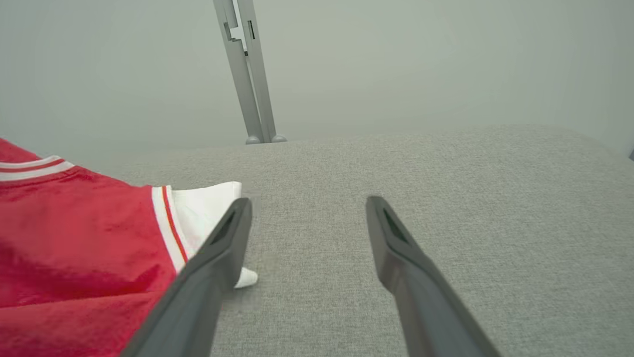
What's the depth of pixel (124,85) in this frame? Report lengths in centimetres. I'd say 66.9 cm.
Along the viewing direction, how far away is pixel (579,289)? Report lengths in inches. I'd estimate 8.0 in.
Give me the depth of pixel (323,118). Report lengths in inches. Maybe 27.8 in.
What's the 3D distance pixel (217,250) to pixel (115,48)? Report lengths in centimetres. About 75.8 cm.
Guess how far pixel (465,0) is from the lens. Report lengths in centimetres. 56.6 cm, roughly.
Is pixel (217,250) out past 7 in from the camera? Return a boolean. false
